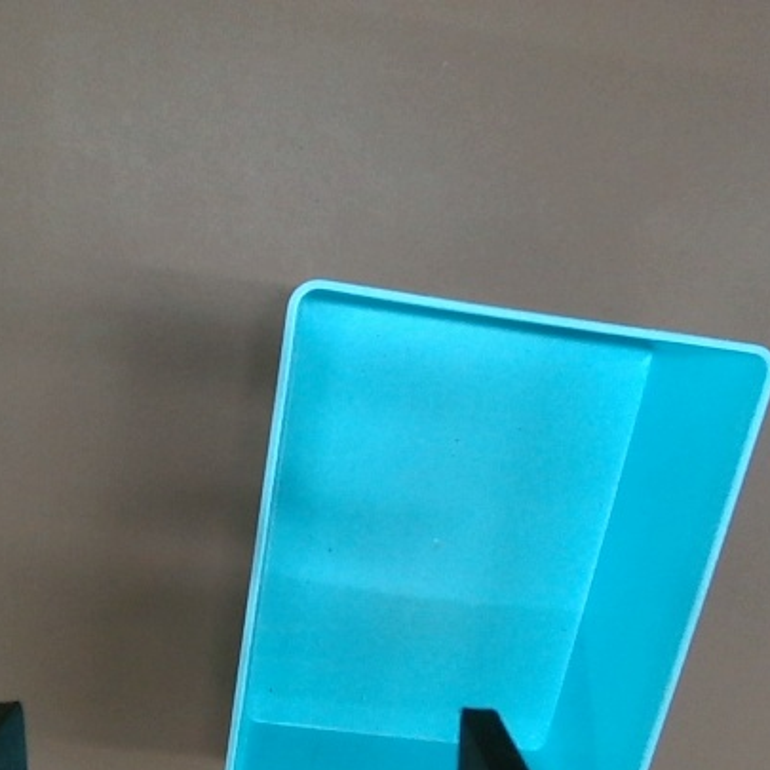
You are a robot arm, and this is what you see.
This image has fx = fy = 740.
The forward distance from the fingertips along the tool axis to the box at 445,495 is 31.5 centimeters.
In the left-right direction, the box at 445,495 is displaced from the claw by 11.0 centimeters right.
